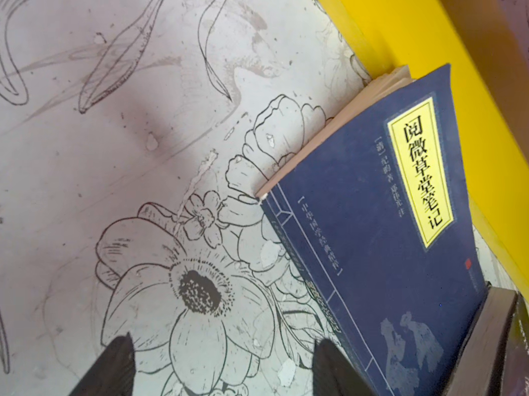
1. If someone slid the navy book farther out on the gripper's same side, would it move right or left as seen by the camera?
Right.
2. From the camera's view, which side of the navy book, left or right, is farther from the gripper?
Right.
